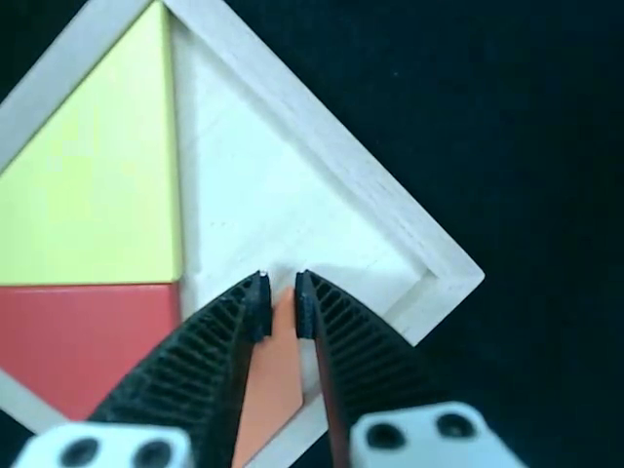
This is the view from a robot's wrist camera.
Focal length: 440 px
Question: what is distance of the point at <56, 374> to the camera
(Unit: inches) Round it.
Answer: It's roughly 5 inches from the lens.

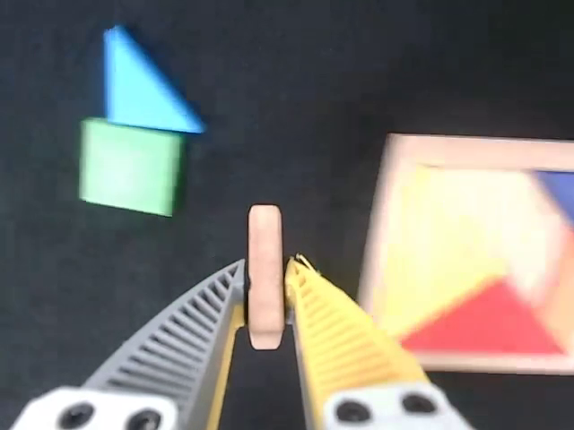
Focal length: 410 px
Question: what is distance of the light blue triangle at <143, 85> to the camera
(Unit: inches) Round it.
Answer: It's roughly 6 inches from the lens.

